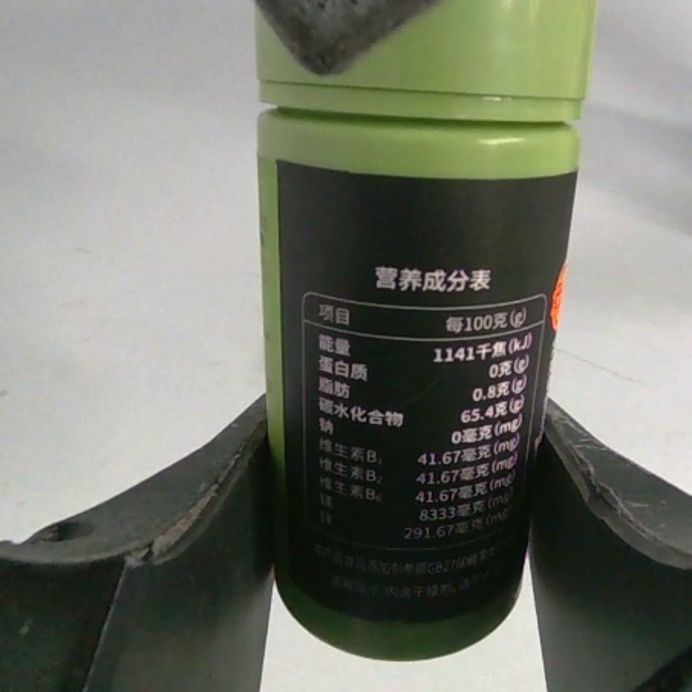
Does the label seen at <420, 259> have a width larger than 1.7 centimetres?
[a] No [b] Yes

[b] Yes

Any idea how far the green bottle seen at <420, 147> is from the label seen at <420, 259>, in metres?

0.014 metres

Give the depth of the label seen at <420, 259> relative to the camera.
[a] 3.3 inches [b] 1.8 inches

[a] 3.3 inches

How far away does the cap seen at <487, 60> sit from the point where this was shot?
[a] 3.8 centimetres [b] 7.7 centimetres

[b] 7.7 centimetres

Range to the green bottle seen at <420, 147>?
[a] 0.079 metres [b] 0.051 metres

[a] 0.079 metres

